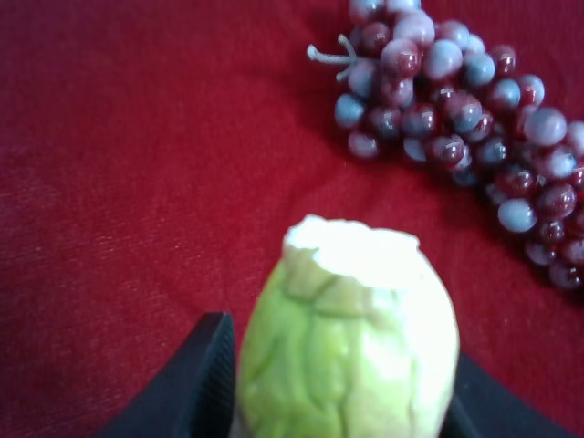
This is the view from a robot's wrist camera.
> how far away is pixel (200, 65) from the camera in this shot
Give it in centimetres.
about 30.4 centimetres
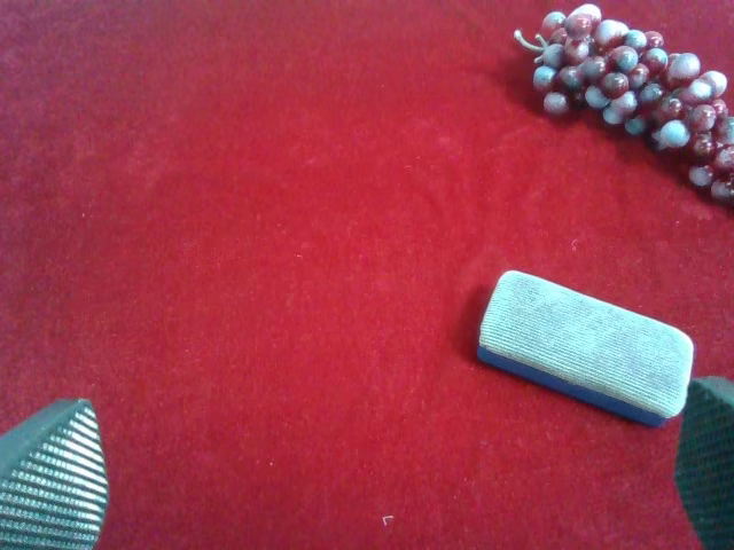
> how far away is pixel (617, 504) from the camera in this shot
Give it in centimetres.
about 36.7 centimetres
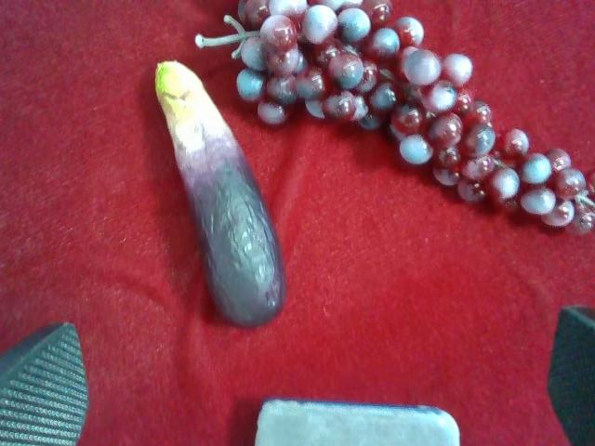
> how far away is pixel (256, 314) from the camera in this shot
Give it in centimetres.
about 29.8 centimetres
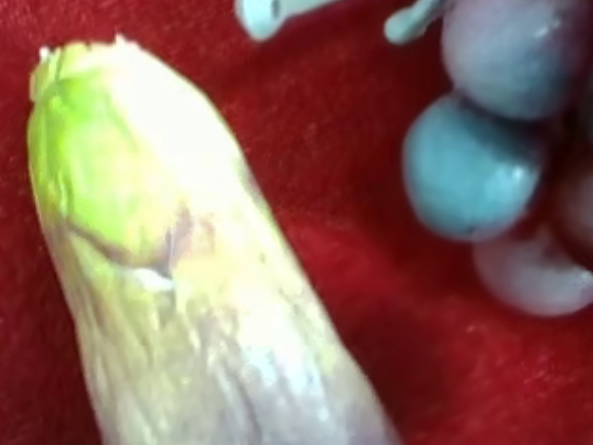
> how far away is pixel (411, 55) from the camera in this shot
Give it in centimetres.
about 15.9 centimetres
